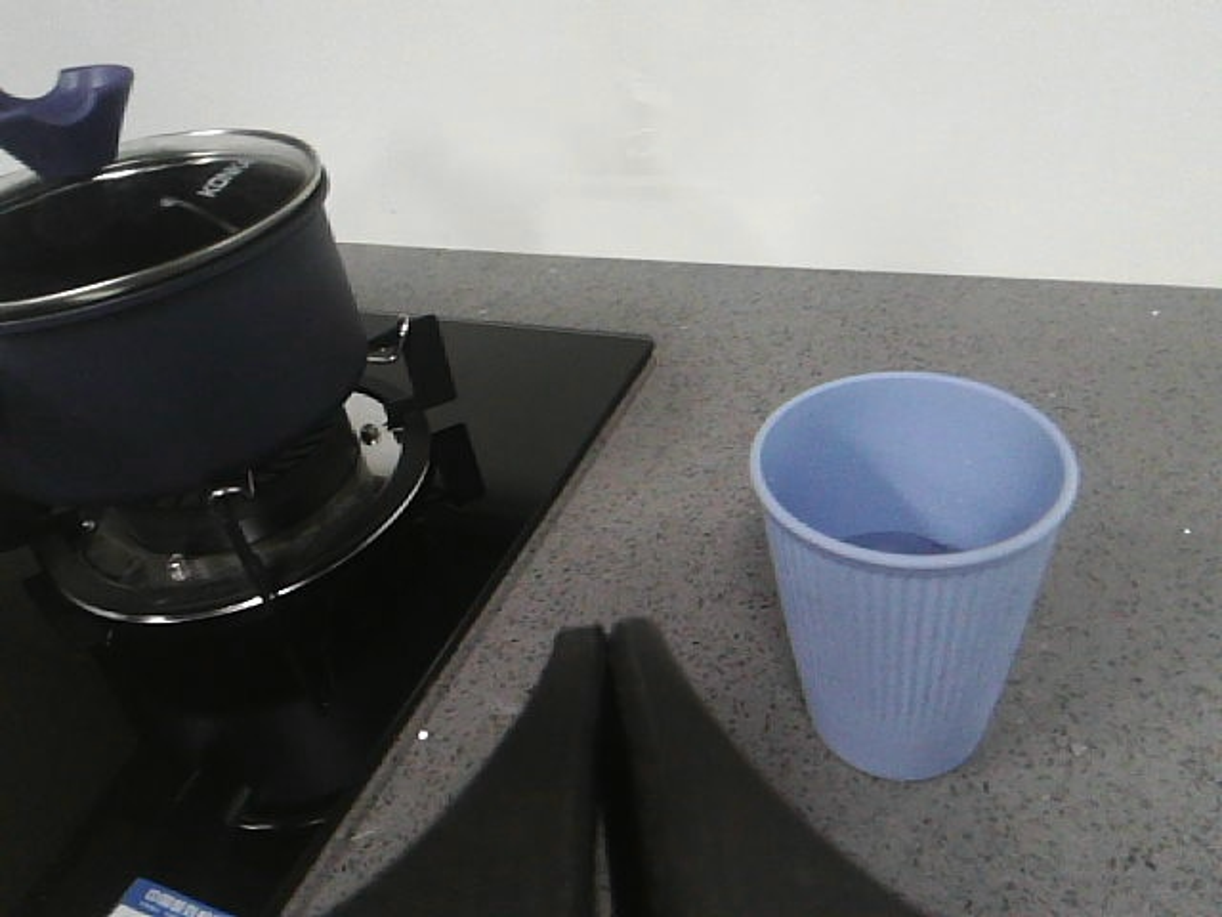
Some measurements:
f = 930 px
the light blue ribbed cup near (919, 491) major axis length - 12 cm
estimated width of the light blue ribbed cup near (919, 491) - 7 cm
